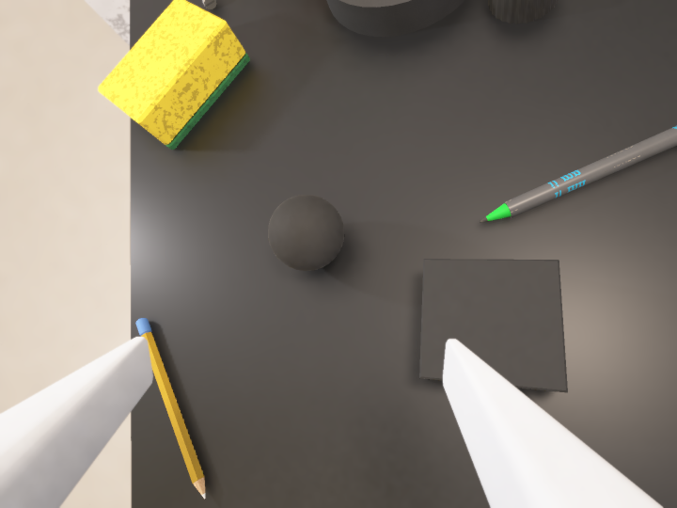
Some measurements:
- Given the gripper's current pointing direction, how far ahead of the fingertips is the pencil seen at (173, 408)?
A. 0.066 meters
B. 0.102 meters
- B
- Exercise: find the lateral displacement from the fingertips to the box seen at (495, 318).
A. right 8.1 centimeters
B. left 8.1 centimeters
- A
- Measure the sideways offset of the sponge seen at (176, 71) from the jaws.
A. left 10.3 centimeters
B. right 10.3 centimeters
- A
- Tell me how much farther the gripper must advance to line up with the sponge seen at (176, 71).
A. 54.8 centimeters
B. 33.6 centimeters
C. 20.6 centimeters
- C
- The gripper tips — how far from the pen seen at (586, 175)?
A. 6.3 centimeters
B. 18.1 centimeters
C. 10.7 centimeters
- B
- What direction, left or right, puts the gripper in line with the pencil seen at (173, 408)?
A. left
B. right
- A
